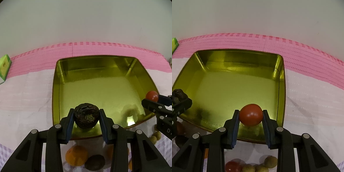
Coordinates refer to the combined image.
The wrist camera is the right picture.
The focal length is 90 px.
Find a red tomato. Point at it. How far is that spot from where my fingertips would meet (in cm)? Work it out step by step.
Where the fingertips would meet: at (251, 114), depth ≈ 12.9 cm
Red tomato: at (251, 115), depth ≈ 10.0 cm
Ahead = object depth - fingertip depth = 10.0 - 12.9 = -2.9 cm
Right of the fingertips ≈ 0.0 cm
Down from the fingertips ≈ -0.7 cm
Straight-line distance = √(ahead² + right² + down²) = √((-2.9)² + 0.0² + (-0.7)²) = 3.0 cm
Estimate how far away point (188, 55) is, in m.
0.275
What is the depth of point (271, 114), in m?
0.168
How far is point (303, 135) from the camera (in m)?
0.064
